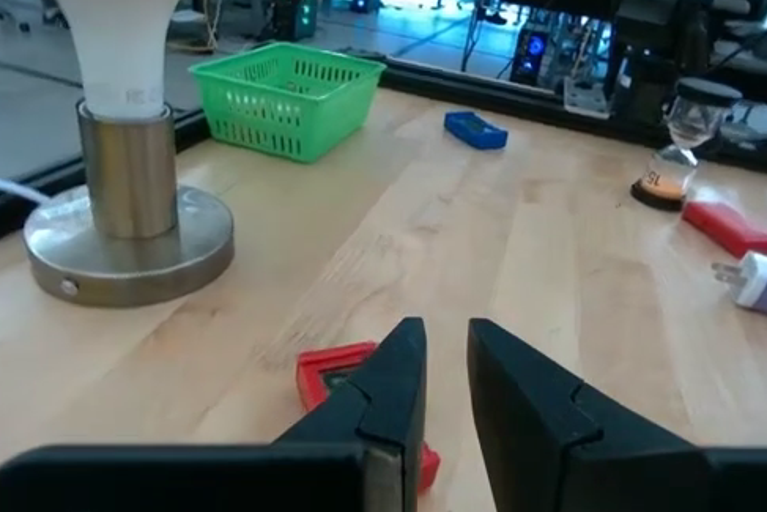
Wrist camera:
**The red timer - up or down from the gripper's centerline in the wrist image? Tell me briefly.**
Head down to aim at the red timer.

**Is the red timer positioned to the left or right of the gripper in this frame? Tell me briefly.**
The red timer? left.

**Which way to the red block seen at [712, 216] from the tool tip, left or right? Tell me briefly.**
Right!

**What depth does the camera see the red block seen at [712, 216] at? Tell me briefly.**
Approximately 385 millimeters.

**please estimate depth for the red timer
Tell me briefly.**
Somewhere near 204 millimeters.

